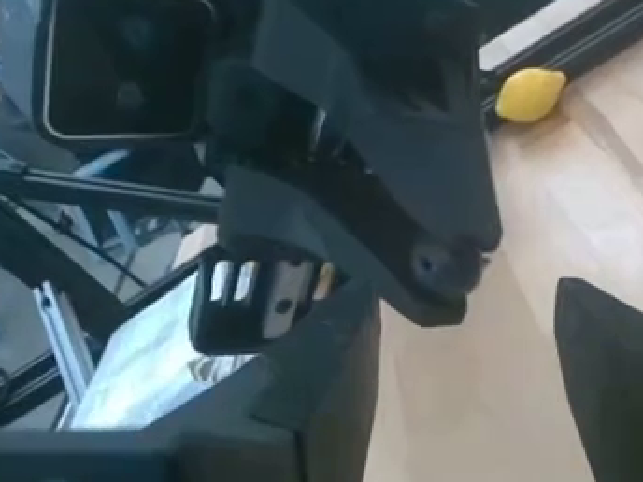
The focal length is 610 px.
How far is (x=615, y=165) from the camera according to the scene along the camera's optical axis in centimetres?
37.7

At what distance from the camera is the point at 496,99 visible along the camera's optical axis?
501 mm

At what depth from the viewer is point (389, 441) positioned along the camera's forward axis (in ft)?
1.120

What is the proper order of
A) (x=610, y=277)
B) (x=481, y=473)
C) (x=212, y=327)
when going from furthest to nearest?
(x=610, y=277), (x=481, y=473), (x=212, y=327)

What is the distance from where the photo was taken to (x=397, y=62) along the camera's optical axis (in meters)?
0.151

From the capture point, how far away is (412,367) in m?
0.371

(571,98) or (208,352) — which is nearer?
(208,352)

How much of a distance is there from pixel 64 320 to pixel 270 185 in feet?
1.605

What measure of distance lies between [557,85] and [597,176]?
0.370ft

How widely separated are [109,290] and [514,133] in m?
0.414

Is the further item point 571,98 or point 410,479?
point 571,98

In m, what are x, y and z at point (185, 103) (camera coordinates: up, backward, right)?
(0.042, -0.191, -0.040)

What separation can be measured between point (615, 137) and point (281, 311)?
0.295 m

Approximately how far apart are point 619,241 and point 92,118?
282mm

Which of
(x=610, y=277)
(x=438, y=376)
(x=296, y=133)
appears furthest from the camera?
(x=438, y=376)

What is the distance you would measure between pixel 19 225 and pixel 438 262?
54.0 cm

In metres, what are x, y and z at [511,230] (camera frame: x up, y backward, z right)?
(0.007, -0.401, 0.131)

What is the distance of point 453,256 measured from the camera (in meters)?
0.127

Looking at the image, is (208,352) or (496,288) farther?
(496,288)

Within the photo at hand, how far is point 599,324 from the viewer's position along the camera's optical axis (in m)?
0.087

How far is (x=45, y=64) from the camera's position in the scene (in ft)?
0.553

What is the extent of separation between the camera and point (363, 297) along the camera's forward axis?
0.095 metres

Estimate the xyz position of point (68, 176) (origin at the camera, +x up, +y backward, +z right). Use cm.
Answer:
(5.7, -56.2, -21.5)
